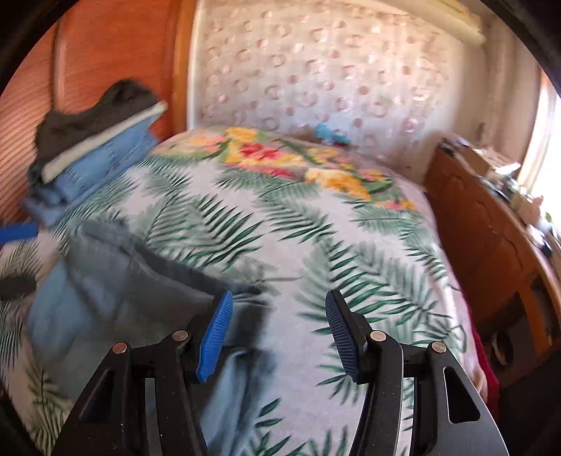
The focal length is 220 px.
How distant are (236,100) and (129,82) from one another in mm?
1830

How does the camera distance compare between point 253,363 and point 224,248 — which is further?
point 224,248

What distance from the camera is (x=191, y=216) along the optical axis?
0.234 metres

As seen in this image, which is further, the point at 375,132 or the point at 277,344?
the point at 375,132

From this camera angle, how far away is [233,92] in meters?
1.649

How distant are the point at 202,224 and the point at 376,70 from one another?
1899mm

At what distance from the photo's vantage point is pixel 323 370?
135mm

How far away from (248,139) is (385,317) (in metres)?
1.183

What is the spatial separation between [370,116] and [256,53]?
113.7 cm

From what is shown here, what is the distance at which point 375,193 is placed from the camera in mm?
888

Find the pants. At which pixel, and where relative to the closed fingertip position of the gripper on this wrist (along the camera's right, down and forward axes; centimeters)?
[116, 281], offset (-14.7, 0.0, 2.6)

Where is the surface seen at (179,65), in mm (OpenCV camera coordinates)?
(-907, -1610, 1358)

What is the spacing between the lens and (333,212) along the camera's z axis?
27.6cm

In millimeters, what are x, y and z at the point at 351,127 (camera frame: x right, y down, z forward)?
(627, -969, 1621)

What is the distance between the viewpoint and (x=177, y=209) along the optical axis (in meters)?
0.240

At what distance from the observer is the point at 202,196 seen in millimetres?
264

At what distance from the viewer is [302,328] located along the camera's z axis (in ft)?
0.520

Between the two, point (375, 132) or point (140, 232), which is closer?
point (140, 232)
